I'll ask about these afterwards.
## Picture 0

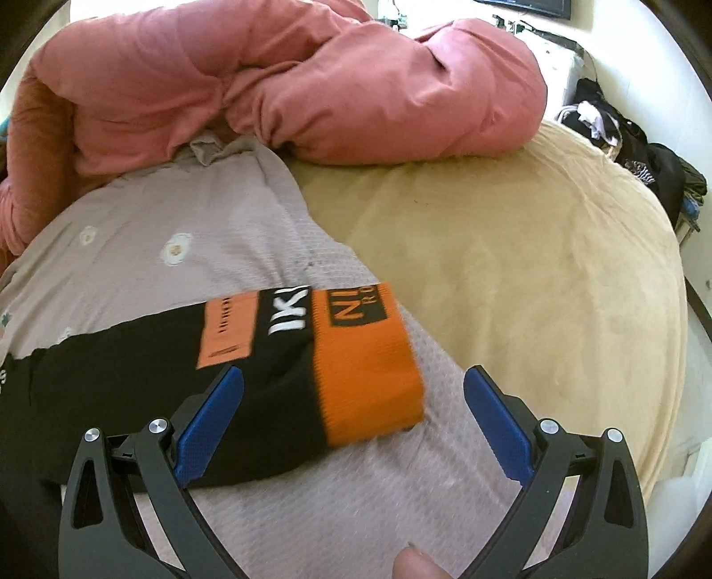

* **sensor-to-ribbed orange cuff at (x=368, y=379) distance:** 4.5in.
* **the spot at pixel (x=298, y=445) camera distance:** 4.1in.
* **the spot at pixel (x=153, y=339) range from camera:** 5.8in.
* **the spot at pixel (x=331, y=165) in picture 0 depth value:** 11.6in.
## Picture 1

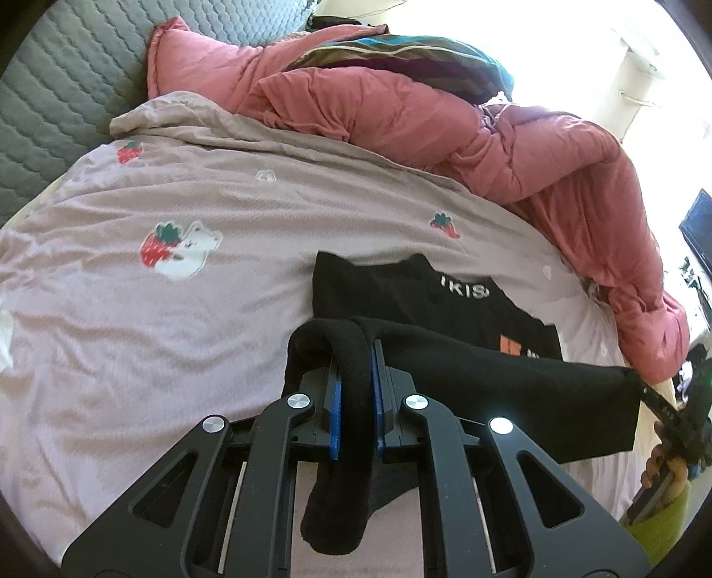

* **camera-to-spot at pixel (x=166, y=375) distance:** 7.0in.
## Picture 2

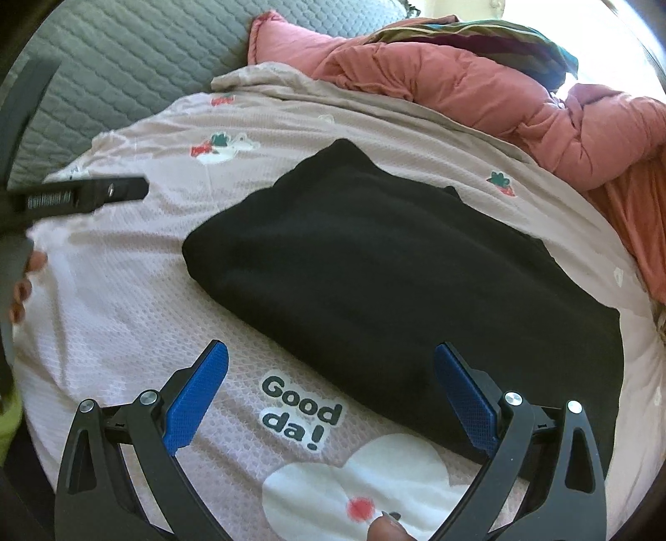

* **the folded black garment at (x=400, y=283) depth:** 6.1in.
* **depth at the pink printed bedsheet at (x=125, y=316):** 5.3in.
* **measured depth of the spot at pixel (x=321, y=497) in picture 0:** 3.8in.
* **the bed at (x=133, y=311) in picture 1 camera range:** 7.8in.
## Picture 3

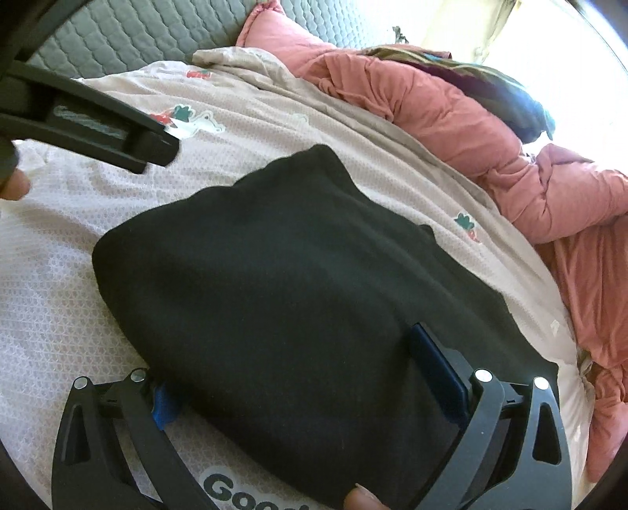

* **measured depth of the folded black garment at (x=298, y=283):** 4.3in.
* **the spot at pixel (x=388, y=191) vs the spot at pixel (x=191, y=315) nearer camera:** The spot at pixel (x=191, y=315).
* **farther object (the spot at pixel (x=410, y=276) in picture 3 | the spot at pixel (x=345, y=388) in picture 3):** The spot at pixel (x=410, y=276) in picture 3.
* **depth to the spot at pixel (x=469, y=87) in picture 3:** 13.7in.
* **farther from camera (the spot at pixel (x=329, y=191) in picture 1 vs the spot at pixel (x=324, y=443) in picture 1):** The spot at pixel (x=329, y=191) in picture 1.
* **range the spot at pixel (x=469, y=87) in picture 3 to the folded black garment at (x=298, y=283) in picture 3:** 23.0in.
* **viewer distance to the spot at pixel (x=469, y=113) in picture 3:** 13.1in.
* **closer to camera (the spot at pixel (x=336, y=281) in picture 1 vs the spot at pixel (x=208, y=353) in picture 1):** The spot at pixel (x=208, y=353) in picture 1.
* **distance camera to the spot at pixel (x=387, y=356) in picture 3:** 4.0in.
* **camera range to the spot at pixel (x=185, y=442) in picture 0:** 2.4in.
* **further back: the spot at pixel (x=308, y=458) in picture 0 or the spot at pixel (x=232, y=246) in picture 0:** The spot at pixel (x=232, y=246) in picture 0.
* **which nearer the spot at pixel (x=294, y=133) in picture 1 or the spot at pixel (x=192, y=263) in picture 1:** The spot at pixel (x=192, y=263) in picture 1.
